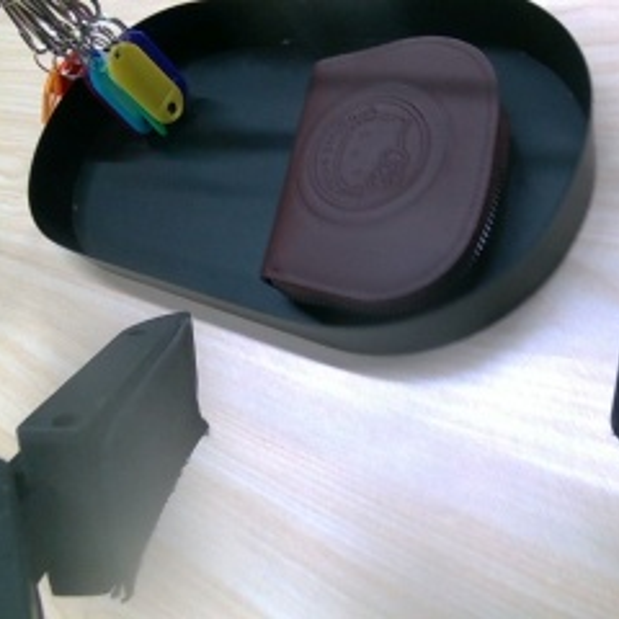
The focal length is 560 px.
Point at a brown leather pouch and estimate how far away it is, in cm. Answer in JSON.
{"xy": [398, 158], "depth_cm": 20.5}
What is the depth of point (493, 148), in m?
0.192
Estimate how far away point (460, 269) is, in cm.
19.0
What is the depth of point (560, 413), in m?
0.178
